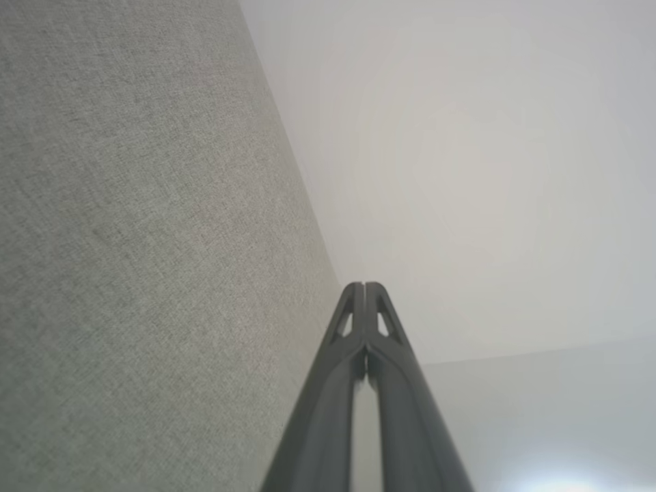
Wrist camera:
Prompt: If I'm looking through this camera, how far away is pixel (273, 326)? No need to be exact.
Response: 11 in

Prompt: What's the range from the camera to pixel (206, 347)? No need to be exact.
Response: 8 in

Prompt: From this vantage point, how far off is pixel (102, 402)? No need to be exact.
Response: 6 in

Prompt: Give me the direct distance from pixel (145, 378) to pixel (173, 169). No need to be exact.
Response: 5 in

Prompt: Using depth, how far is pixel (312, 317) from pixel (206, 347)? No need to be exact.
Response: 6 in

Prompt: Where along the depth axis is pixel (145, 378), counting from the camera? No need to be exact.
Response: 7 in

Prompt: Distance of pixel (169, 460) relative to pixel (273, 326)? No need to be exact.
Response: 4 in

